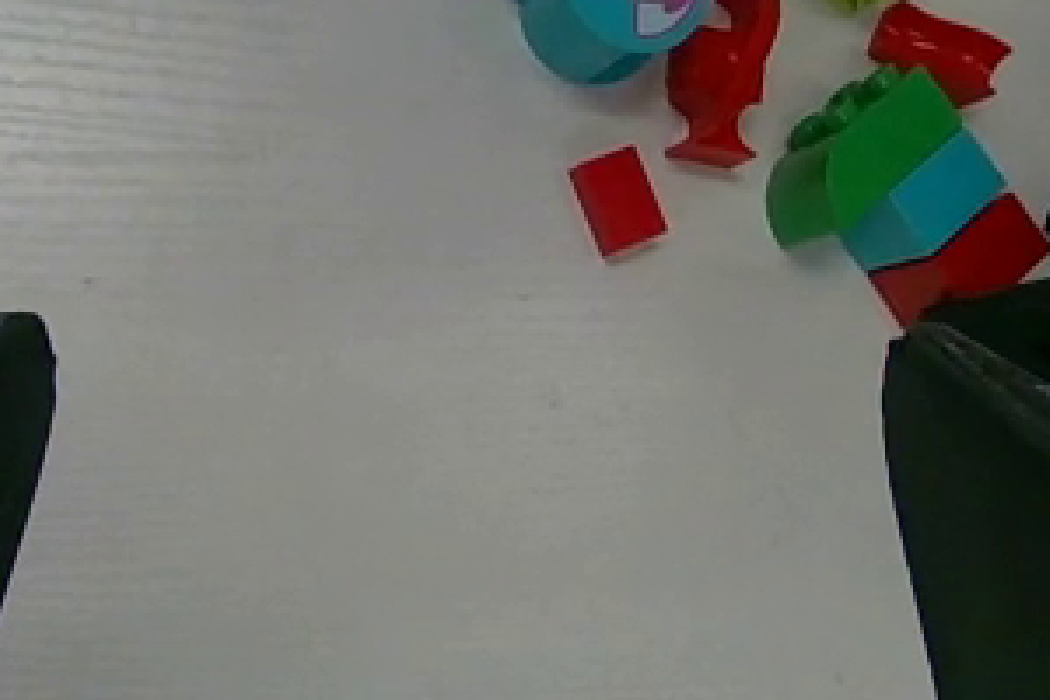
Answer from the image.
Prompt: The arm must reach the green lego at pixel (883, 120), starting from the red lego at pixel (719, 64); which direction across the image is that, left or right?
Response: right

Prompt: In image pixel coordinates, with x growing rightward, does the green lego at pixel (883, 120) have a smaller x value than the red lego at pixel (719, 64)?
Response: no

